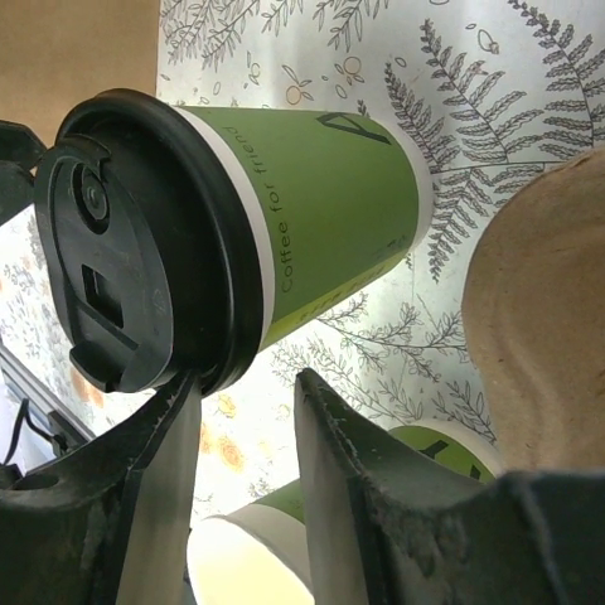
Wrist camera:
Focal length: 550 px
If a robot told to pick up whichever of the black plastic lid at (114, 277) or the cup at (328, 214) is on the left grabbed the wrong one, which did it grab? the cup
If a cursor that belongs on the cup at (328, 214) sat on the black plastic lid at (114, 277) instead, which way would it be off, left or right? left
